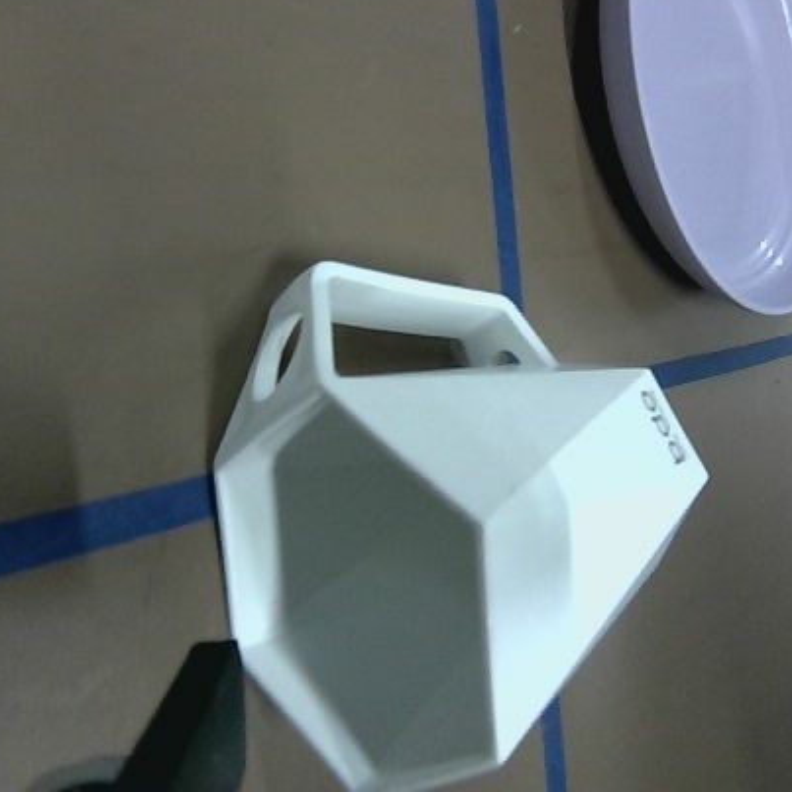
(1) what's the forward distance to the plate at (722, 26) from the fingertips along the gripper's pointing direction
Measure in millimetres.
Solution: Looking down the gripper's axis, the fingertips are behind the plate at (722, 26) by 244 mm.
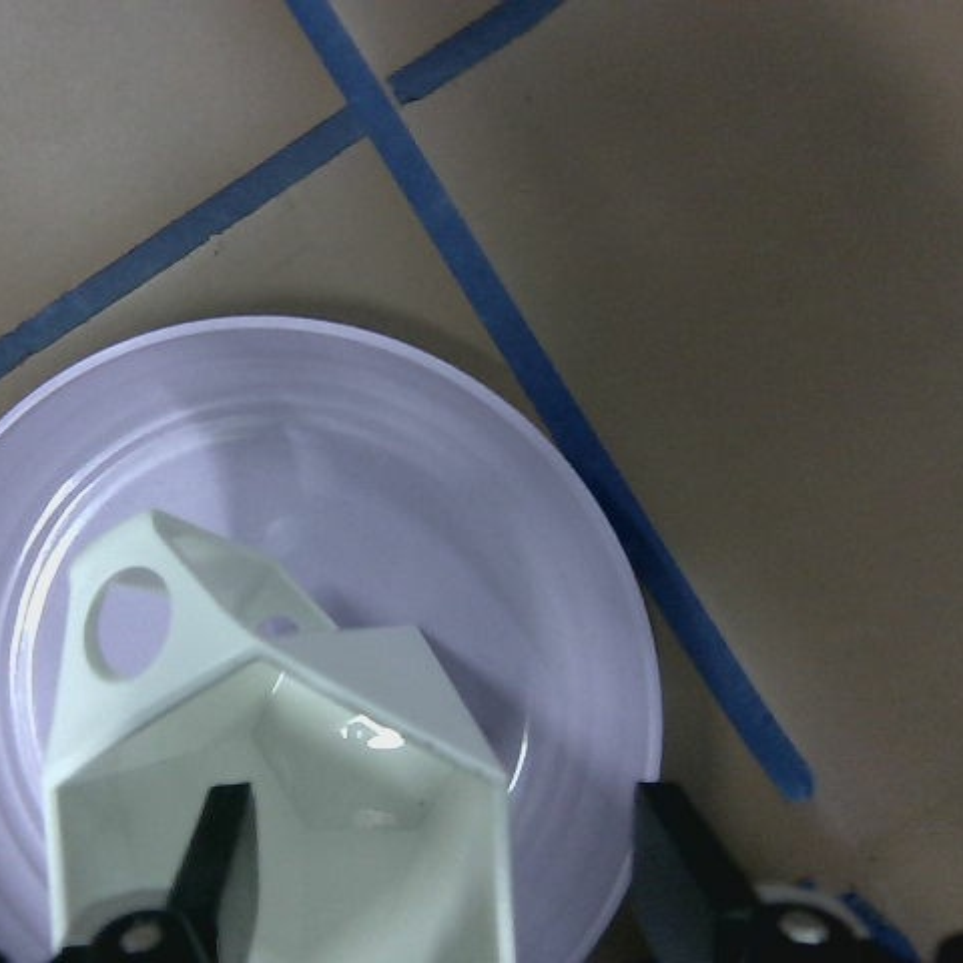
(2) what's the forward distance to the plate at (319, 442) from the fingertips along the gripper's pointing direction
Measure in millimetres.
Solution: Looking down the gripper's axis, the fingertips are behind the plate at (319, 442) by 93 mm.
